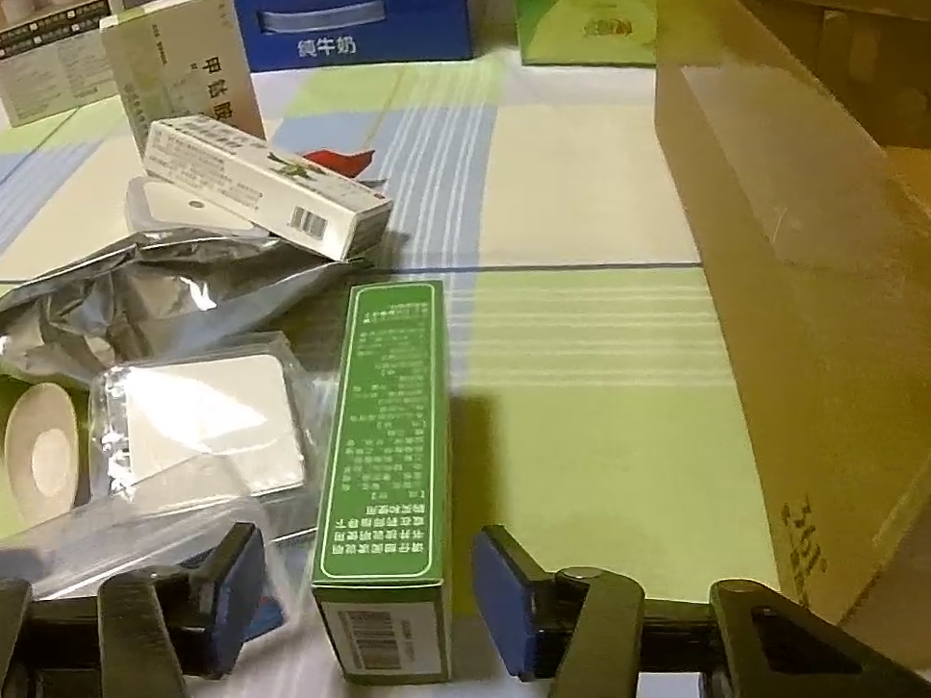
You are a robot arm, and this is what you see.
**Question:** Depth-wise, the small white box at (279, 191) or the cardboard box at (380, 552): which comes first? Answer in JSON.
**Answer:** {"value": "cardboard box"}

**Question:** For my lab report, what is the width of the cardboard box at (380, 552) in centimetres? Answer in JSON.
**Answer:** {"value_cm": 3.1}

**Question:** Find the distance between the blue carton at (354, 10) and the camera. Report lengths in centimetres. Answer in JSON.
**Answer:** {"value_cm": 50.7}

